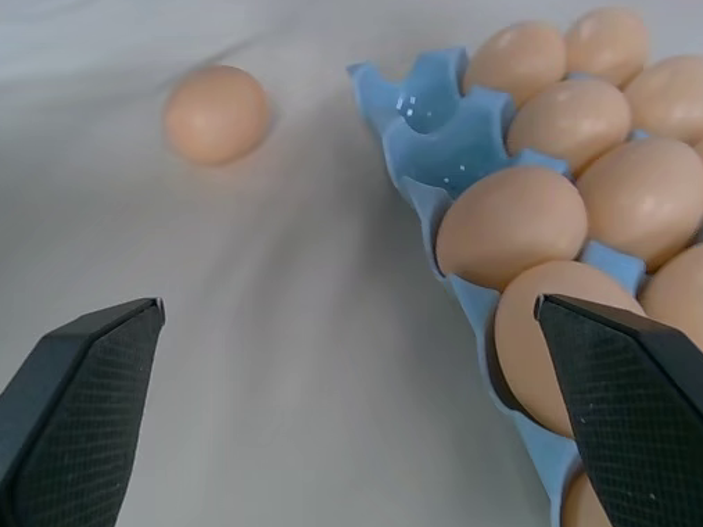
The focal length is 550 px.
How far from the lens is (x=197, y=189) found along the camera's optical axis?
245mm

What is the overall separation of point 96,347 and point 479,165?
191 mm

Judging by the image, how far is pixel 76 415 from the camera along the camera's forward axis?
65 mm

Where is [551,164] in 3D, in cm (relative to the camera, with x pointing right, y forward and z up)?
(7.3, 20.4, 3.6)

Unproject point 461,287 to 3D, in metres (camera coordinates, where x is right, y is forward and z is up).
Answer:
(0.034, 0.173, -0.008)

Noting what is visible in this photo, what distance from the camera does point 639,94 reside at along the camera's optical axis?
0.23m

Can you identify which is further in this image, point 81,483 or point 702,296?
point 702,296

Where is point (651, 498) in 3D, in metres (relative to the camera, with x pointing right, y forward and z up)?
(0.038, 0.071, -0.030)

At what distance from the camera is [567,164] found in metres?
0.21

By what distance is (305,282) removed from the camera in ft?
0.70

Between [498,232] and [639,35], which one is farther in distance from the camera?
[639,35]

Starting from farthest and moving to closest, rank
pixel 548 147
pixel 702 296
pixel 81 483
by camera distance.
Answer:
pixel 548 147, pixel 702 296, pixel 81 483

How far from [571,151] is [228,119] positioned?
13.8 cm

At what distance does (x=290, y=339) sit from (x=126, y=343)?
0.11m

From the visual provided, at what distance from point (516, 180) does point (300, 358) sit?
0.09m

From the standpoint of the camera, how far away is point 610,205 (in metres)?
0.18

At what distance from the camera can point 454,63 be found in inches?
10.09

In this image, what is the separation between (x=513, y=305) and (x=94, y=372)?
0.12m

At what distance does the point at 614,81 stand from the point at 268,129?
16.4 cm

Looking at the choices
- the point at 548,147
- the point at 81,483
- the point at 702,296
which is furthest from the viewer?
the point at 548,147

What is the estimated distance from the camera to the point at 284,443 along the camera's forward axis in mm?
171

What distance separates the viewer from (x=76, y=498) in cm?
6.5

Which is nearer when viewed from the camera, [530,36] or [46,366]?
[46,366]
